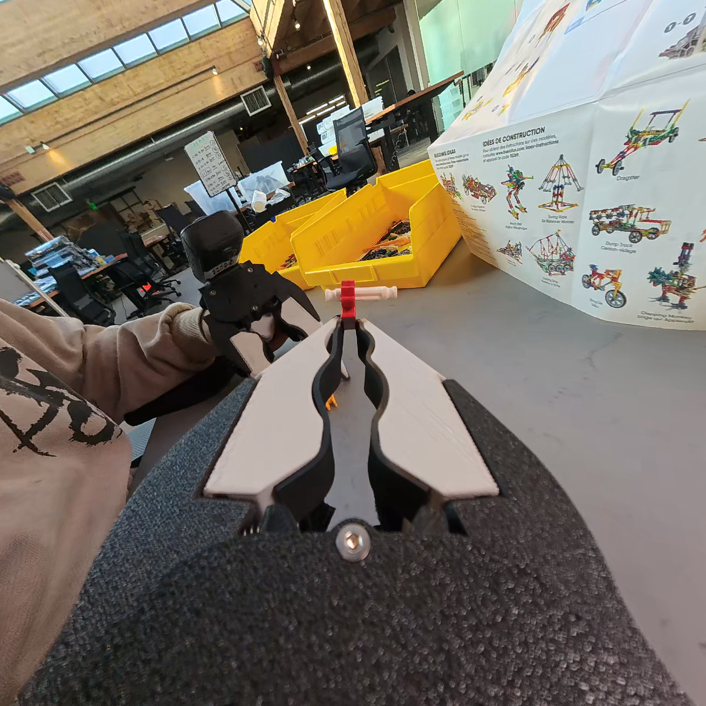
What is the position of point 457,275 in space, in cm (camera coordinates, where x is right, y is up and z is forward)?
(13.6, 10.0, 38.6)

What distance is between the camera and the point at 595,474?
15.9cm

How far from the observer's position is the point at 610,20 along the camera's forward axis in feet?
0.642

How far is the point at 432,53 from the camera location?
4764 mm

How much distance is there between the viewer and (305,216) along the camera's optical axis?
0.744 meters

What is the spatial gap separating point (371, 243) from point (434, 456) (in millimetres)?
578

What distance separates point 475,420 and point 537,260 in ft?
0.854

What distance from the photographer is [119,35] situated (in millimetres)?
3400

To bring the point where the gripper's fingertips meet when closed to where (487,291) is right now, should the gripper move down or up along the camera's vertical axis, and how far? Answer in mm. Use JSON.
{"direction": "up", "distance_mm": 54}

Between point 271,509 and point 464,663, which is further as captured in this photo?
point 271,509

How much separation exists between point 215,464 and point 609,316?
0.947ft

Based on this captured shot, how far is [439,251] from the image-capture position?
406 mm

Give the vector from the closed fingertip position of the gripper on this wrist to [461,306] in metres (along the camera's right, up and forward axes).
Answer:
(0.120, 0.037, 0.175)

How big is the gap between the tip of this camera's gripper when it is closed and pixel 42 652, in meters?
0.266

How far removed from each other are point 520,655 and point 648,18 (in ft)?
1.021

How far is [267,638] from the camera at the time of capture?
41 mm

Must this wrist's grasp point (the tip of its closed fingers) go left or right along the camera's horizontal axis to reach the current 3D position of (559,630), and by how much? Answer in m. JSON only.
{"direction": "right", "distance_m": 0.029}

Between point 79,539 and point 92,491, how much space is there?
40 mm

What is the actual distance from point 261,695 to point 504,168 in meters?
0.342

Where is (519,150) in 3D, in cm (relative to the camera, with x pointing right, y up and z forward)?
(13.9, 16.9, 24.7)

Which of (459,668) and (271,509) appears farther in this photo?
(271,509)

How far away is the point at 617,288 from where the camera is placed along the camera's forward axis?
21.9cm

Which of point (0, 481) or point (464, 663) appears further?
point (0, 481)

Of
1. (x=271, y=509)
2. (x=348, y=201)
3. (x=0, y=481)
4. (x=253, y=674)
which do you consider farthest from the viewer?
(x=348, y=201)

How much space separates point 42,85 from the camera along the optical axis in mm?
4798

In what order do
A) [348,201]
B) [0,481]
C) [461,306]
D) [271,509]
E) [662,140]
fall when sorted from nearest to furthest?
[271,509] → [662,140] → [0,481] → [461,306] → [348,201]

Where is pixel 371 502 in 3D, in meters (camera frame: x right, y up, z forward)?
(0.012, -0.099, 0.195)
